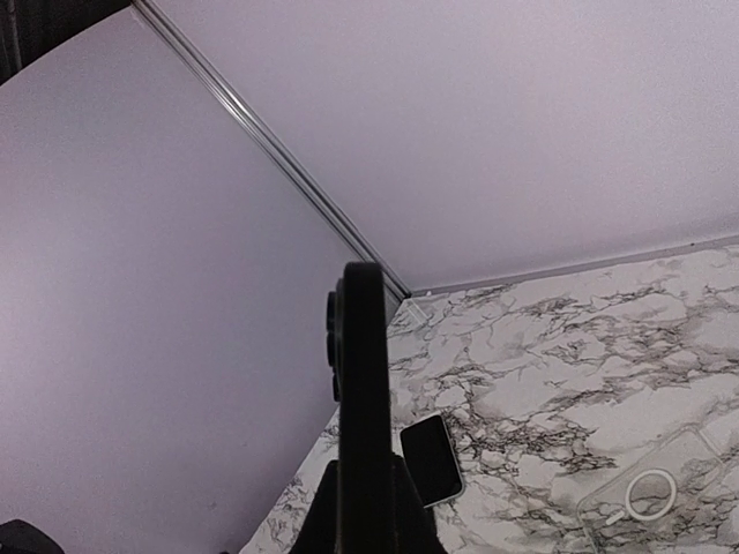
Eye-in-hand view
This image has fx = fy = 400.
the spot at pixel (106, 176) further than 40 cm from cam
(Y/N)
Y
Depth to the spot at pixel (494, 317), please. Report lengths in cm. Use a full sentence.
The range from the camera to the spot at pixel (494, 317) is 65.7 cm.
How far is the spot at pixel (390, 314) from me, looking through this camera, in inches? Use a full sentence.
Seen from the camera, the spot at pixel (390, 314) lies at a depth of 37.3 in.
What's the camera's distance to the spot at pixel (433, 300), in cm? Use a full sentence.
The spot at pixel (433, 300) has a depth from the camera of 83.2 cm.
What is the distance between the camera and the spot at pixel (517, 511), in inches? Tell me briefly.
The depth of the spot at pixel (517, 511) is 14.6 in.
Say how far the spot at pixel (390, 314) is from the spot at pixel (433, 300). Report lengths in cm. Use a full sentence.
The actual distance between the spot at pixel (390, 314) and the spot at pixel (433, 300) is close to 14.7 cm.
